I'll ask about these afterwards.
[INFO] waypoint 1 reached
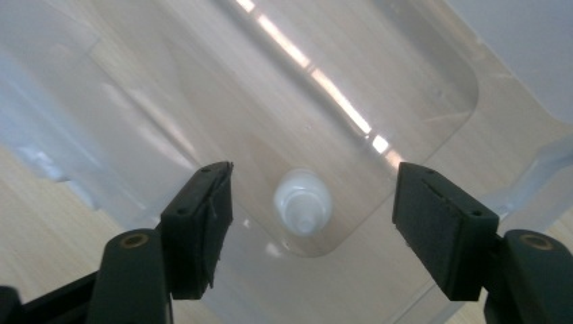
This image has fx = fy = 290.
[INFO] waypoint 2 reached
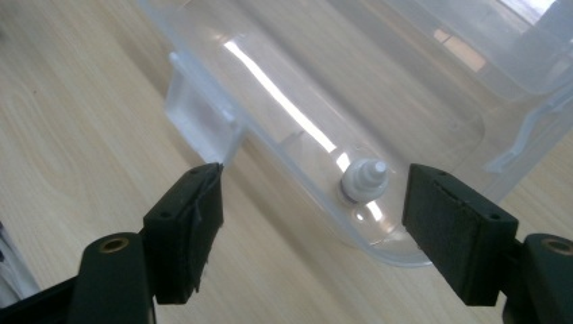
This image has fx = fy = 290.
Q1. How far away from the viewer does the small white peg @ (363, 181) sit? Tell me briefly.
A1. The small white peg @ (363, 181) sits about 207 mm away.

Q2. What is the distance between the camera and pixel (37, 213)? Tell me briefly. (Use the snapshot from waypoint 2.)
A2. About 262 mm from the camera.

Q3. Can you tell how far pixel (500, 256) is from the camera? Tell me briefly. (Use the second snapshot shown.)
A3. I'd estimate 71 mm.

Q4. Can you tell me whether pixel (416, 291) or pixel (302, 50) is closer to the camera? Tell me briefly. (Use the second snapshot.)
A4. Should be pixel (416, 291).

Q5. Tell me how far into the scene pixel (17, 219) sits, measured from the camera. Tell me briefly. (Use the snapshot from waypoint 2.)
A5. It's about 262 mm away.

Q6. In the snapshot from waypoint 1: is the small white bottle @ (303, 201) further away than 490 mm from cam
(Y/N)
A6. N.

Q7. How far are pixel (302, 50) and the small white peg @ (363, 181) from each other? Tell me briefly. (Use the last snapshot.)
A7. Estimated: 155 mm.

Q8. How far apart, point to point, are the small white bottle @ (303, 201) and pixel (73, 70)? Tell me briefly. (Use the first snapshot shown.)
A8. 179 mm

